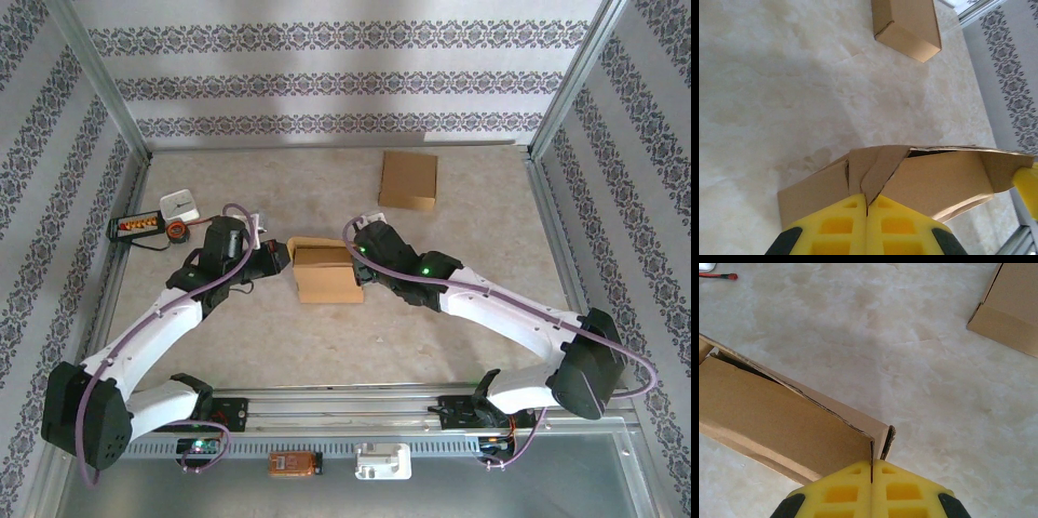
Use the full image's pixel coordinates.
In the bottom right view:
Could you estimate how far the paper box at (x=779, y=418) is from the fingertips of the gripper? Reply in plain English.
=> Straight-line range from the fingertips to the paper box at (x=779, y=418): 2.8 in.
